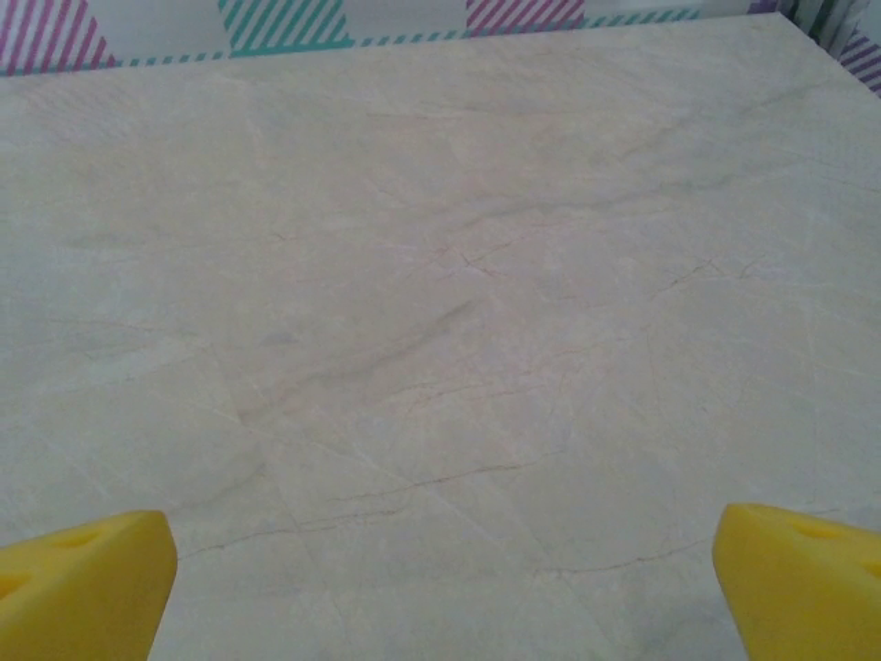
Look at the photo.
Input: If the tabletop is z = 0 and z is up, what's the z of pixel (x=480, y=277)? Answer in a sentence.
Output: Pixel (x=480, y=277) is 0.0 centimetres above the tabletop.
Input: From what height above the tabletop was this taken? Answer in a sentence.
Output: The camera is 16.0 centimetres above the tabletop.
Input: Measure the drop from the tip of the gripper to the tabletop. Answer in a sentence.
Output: The tool tip's height over the tabletop is 6.6 centimetres.
